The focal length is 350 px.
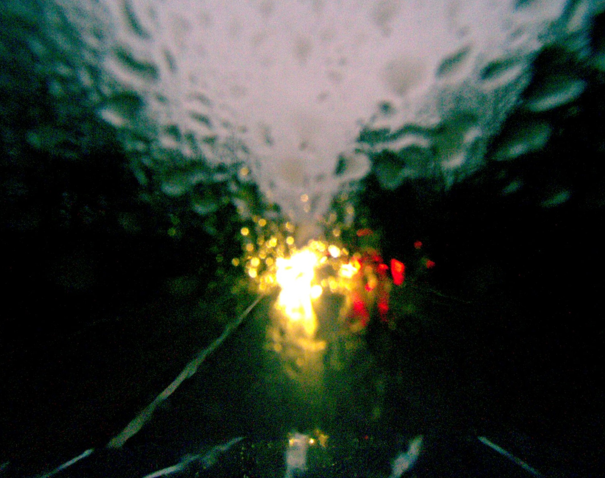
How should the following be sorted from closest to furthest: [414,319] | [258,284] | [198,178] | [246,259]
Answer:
[414,319], [258,284], [198,178], [246,259]

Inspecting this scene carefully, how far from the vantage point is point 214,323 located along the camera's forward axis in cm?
917

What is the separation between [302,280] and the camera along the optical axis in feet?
107

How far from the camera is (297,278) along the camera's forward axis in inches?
1288

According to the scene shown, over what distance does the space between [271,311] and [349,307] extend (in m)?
2.44

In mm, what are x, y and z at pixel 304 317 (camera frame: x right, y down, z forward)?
(56, 2100, 9377)

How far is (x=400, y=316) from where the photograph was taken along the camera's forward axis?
912 cm

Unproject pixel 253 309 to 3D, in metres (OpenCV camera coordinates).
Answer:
(-1.54, 2.21, 11.03)

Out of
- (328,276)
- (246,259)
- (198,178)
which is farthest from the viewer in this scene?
(246,259)

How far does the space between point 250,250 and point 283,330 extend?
6047 cm

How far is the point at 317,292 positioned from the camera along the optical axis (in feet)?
50.7

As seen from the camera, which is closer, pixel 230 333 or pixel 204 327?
pixel 230 333

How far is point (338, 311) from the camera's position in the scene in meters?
10.2

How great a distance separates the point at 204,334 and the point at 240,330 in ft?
2.69

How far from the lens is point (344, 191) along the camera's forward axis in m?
72.1

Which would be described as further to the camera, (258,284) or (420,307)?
(258,284)

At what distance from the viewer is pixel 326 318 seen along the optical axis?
9.22 metres

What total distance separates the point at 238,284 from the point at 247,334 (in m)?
15.1

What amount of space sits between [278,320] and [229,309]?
11.2 feet

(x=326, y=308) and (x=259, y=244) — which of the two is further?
(x=259, y=244)

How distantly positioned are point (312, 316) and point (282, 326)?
4.91 feet

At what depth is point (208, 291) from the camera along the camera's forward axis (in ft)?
60.8

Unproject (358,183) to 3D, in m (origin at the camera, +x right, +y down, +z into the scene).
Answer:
(11.09, -11.07, 71.38)
